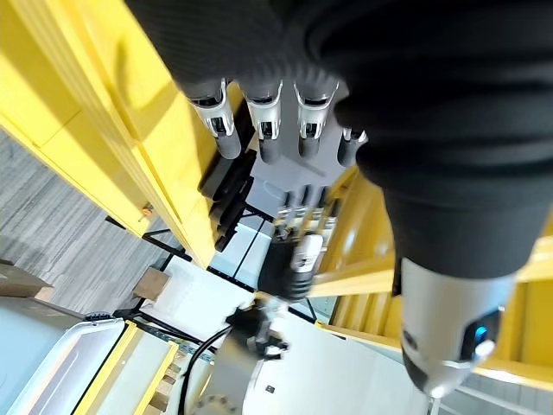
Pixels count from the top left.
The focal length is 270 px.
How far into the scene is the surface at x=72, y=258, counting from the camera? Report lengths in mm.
1217 mm.
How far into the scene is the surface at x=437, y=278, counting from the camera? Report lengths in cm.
8.2 cm.
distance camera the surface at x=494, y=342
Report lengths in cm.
9.6 cm.
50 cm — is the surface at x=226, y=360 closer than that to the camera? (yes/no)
Yes.
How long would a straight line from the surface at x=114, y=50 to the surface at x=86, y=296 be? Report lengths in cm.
174.2 cm.
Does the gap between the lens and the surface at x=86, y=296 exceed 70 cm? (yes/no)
Yes.
